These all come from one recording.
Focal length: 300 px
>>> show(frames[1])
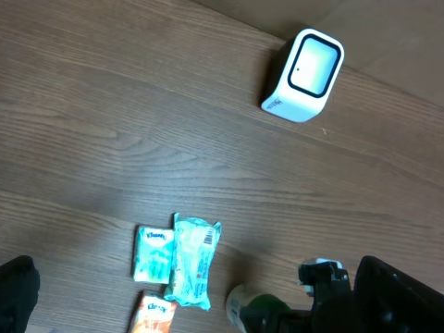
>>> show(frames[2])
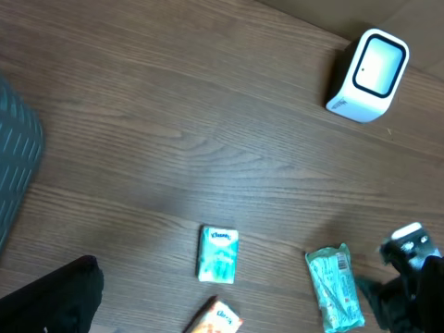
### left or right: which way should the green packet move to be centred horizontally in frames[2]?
Left.

